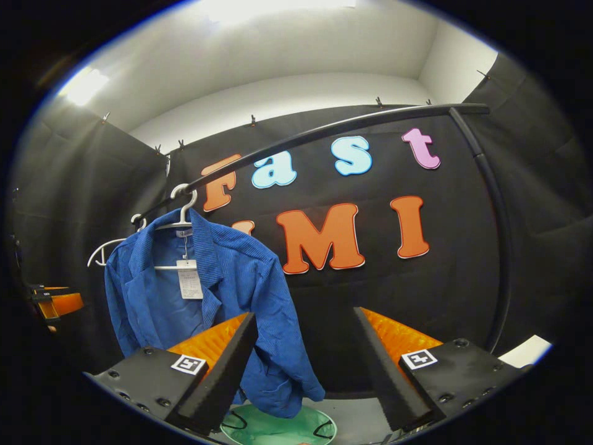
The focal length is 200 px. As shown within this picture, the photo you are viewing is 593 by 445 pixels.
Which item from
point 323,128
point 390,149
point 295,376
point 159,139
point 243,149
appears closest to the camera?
point 323,128

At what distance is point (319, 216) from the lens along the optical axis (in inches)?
35.94

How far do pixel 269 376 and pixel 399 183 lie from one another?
1013 millimetres

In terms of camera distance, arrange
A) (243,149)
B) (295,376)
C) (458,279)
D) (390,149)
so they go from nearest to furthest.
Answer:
(295,376), (458,279), (390,149), (243,149)

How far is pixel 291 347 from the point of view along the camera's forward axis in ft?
1.119

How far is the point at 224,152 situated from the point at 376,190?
0.921 meters

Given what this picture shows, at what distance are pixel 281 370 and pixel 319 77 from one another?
3213 millimetres

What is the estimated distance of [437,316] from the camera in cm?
69.5

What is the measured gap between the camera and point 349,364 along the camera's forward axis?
76.3cm

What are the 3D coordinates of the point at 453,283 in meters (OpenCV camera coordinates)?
(0.779, 0.343, 0.710)

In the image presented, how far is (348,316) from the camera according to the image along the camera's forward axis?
0.810m

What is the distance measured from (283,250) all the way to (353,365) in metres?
0.817

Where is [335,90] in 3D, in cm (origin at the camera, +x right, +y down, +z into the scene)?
(47.2, -188.4, 192.8)

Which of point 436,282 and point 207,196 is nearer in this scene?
point 436,282

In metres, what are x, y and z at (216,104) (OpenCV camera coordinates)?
(-0.972, -1.618, 1.849)

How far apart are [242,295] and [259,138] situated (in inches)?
41.65

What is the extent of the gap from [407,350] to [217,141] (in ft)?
4.661

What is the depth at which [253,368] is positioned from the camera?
30.9 cm

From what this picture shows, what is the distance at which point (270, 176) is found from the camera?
1013 mm

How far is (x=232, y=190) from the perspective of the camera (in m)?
1.026

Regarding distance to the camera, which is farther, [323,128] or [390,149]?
[390,149]

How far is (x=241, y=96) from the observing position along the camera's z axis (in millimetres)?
1900

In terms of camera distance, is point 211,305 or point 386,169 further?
point 386,169
